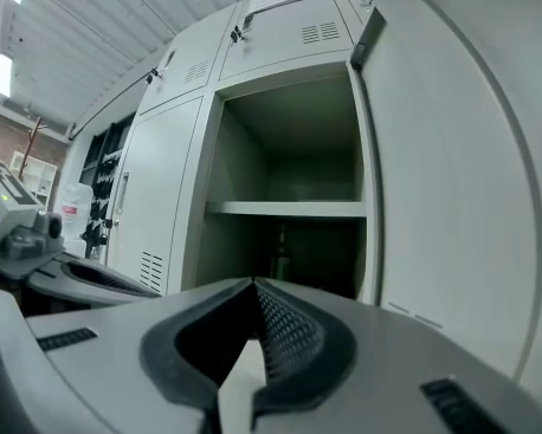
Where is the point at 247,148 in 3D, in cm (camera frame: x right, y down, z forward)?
(-6.1, -18.2, 44.9)

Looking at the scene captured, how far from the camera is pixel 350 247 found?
0.53 meters

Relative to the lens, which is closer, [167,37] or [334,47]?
[334,47]

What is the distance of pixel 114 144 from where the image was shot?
7.251 ft

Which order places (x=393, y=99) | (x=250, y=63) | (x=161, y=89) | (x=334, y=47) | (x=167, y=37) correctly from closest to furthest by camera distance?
(x=393, y=99), (x=334, y=47), (x=250, y=63), (x=161, y=89), (x=167, y=37)

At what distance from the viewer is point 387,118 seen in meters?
0.16

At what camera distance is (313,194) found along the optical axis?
0.58 m

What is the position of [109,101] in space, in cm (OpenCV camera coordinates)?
(-284.1, -196.8, 201.9)

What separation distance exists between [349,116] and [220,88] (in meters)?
0.28

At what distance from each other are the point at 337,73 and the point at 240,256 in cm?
41.6

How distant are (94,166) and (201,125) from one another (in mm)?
3575

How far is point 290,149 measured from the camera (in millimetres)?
533

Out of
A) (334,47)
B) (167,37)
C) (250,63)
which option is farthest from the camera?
(167,37)

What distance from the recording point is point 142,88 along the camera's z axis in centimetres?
184.8

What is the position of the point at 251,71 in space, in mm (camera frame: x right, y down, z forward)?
(-31, -257, 255)

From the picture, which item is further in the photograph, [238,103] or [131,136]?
[131,136]

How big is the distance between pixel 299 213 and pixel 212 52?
0.43 metres

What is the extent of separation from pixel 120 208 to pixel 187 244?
0.25m

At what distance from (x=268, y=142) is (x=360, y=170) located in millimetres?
274

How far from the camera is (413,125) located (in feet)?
0.40

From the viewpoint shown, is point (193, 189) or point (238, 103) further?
point (238, 103)

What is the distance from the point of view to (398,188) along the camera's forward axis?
0.15 metres

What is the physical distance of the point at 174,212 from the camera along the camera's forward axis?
0.874 ft
